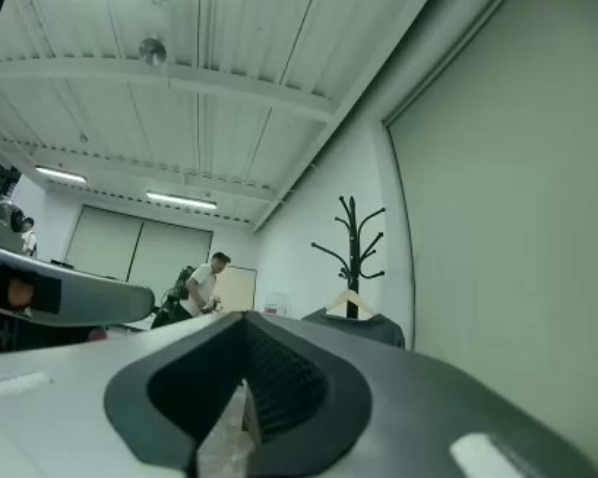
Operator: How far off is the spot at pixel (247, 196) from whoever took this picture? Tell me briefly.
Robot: Close to 11.2 ft.
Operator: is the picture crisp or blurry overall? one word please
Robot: blurry
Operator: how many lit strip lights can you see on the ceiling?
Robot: two strip lights
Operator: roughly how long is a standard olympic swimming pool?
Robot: 50 metres
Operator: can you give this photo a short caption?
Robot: gripper's view of a white-walled room
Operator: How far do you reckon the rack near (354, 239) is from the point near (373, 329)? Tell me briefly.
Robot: Estimated: 1.4 ft.
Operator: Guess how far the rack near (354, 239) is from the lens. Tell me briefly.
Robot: It's about 3.7 ft away.
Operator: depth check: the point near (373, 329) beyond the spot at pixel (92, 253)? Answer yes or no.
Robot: no
